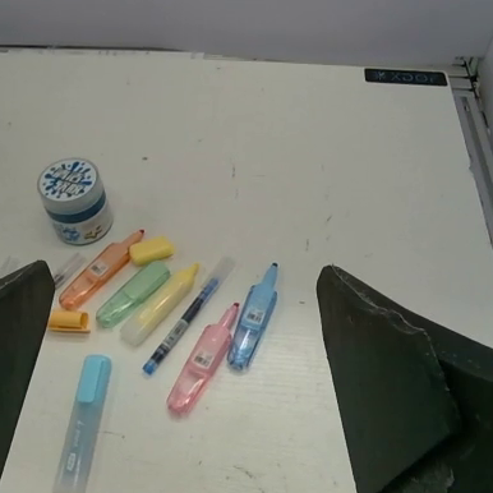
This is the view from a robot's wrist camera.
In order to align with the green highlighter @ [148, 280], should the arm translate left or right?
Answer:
Left
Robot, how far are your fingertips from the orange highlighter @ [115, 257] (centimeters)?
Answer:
37.5 centimetres
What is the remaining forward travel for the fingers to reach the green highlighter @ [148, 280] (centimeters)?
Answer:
18.5 centimetres
